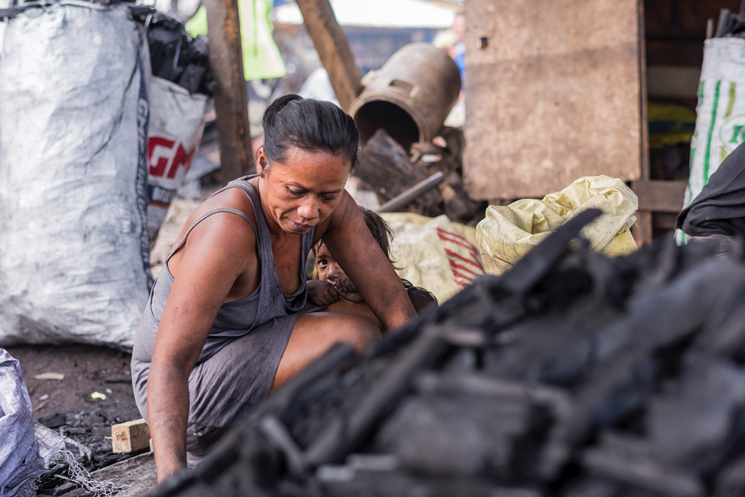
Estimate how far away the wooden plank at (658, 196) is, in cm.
377.9
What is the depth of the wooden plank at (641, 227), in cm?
384.6
